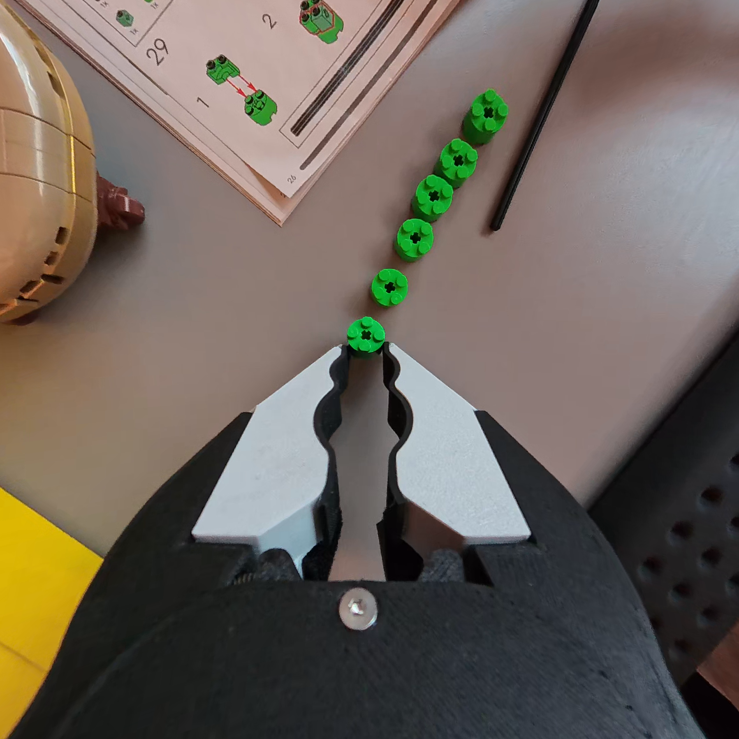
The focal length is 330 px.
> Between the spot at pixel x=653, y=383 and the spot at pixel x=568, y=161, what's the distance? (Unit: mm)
119
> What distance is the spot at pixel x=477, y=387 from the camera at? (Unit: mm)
164
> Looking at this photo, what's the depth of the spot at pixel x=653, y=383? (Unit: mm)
172
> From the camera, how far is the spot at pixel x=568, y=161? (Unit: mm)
157
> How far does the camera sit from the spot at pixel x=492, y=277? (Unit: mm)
159
